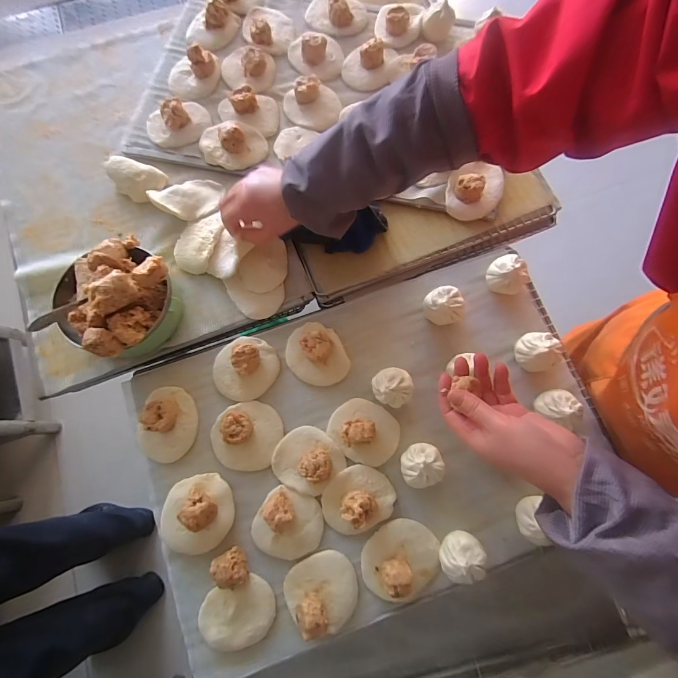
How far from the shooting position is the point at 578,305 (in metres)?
1.410

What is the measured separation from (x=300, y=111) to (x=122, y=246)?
35.5 cm

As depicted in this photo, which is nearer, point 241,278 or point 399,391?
point 399,391

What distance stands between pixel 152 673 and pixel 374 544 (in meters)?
1.329

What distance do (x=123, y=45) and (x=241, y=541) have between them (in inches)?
33.23

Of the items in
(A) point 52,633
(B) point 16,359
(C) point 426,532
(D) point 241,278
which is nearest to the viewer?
(C) point 426,532

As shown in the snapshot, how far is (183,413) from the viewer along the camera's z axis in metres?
0.477

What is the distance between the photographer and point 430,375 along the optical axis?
502 mm

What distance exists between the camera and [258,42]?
61.6 cm

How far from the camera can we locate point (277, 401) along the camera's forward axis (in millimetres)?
491

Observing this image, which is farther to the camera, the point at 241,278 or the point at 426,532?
the point at 241,278

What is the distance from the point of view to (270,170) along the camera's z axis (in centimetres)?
45.9

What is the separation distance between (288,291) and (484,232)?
309 millimetres

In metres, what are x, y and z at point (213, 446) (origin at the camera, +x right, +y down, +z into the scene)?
(-0.167, 0.143, 0.471)

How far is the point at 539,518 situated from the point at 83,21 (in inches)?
104.36

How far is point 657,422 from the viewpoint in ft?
1.011

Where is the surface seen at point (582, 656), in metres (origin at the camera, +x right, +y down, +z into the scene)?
(0.308, 0.402, 0.448)

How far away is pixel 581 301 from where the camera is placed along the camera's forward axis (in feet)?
4.570

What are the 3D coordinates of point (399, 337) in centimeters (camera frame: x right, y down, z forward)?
(8.8, -0.2, 51.4)

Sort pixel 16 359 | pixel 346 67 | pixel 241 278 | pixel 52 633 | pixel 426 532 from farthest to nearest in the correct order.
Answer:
1. pixel 16 359
2. pixel 52 633
3. pixel 346 67
4. pixel 241 278
5. pixel 426 532

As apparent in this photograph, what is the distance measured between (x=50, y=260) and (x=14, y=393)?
943 mm

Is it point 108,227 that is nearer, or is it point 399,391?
point 399,391

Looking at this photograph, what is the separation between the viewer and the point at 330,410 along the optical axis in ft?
1.602
